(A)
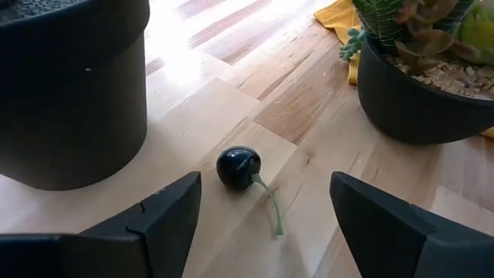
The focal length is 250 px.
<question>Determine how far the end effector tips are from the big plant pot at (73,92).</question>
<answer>3.3 in from the fingertips.</answer>
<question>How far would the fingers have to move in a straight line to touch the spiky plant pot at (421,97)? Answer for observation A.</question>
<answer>4.1 in in a straight line.</answer>
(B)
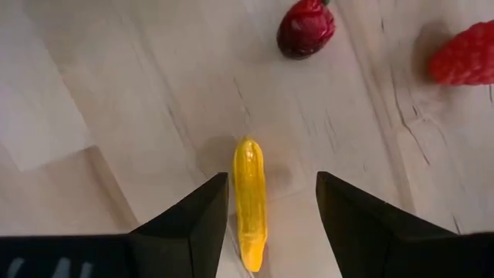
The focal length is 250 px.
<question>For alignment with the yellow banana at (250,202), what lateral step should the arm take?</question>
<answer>It comes to 0.4 in to the left.</answer>
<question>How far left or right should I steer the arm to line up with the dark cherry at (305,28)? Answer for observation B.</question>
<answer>Roughly 0.4 in to the right.</answer>
